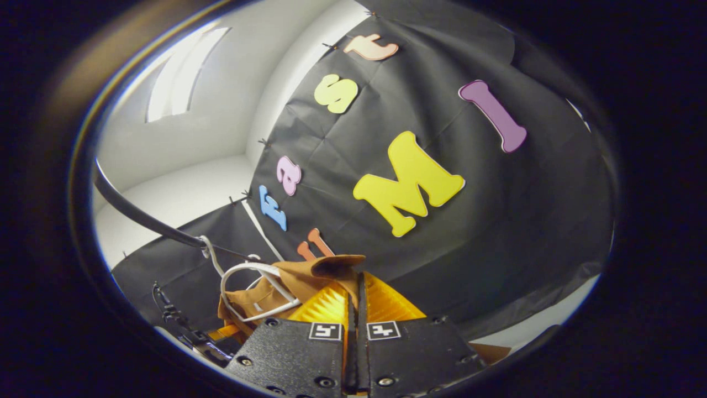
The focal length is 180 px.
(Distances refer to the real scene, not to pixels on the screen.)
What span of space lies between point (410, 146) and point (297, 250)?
0.968 meters

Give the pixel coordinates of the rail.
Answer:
(143, 218)

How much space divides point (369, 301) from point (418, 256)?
1.997 feet

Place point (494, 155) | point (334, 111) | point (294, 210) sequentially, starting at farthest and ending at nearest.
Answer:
point (294, 210)
point (334, 111)
point (494, 155)

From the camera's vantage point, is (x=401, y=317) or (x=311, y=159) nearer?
(x=401, y=317)

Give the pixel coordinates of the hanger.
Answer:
(243, 276)

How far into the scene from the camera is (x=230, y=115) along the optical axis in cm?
151.7

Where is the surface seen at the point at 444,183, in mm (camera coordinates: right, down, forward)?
(294, -74, 521)

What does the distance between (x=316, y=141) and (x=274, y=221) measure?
0.735 meters

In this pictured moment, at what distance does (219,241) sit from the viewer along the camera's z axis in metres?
1.041

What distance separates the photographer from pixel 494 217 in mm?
446

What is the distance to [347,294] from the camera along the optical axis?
0.350 ft

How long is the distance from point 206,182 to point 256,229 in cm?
139.1

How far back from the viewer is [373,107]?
24.12 inches

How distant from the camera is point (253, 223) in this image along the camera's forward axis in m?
1.241

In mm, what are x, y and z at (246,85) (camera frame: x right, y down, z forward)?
(-1230, -1503, 1272)

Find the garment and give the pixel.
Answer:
[298,282]

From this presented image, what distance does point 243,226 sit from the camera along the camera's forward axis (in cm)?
119.4

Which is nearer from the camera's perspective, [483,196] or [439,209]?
[483,196]

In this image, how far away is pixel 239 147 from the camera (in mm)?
2107
